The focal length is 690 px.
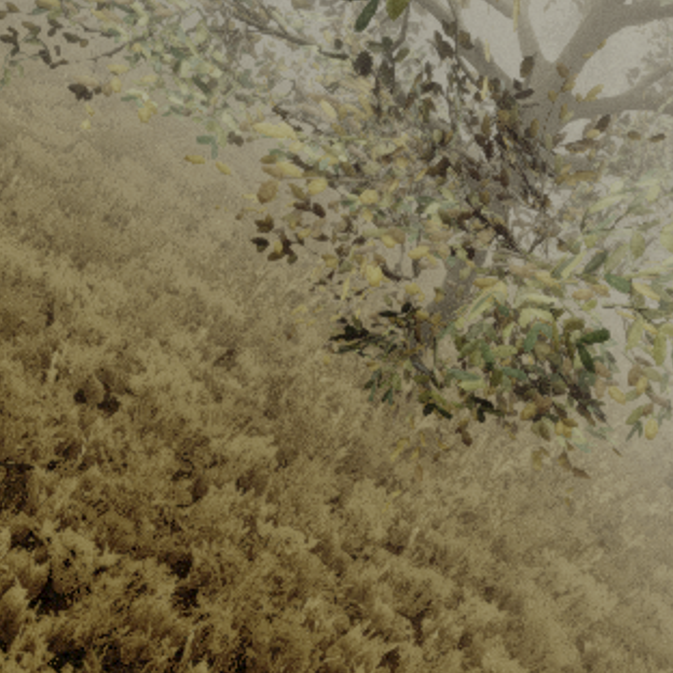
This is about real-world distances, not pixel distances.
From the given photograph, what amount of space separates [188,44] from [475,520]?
19.0ft

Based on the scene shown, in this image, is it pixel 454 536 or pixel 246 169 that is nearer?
pixel 454 536

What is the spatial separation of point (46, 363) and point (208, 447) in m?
1.72

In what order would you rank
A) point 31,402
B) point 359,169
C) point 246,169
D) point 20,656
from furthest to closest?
1. point 246,169
2. point 359,169
3. point 31,402
4. point 20,656

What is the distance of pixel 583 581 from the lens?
704cm

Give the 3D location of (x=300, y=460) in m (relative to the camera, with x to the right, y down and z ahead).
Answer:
(-0.33, 1.16, 6.36)

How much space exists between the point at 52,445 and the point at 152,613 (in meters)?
1.62

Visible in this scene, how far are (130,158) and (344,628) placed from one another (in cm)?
971

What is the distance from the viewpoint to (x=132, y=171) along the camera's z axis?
1160 cm

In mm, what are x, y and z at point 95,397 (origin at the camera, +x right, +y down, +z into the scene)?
(-2179, 576, 6318)

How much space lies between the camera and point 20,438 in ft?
16.8

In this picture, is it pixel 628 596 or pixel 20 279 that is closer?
pixel 20 279

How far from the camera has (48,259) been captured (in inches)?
301

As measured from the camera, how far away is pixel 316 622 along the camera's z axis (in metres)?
4.79

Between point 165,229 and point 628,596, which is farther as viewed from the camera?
point 165,229

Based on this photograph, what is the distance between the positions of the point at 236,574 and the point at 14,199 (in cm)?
561

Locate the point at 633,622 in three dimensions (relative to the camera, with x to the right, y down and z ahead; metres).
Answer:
(3.11, 3.01, 7.01)

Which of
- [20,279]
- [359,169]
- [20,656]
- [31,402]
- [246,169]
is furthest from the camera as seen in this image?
[246,169]

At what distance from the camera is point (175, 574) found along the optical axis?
4933 mm

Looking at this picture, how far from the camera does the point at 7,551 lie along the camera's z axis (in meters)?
4.35

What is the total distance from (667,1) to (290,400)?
19.5ft

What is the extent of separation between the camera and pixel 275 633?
4.66m

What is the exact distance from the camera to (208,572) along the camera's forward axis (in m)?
5.09
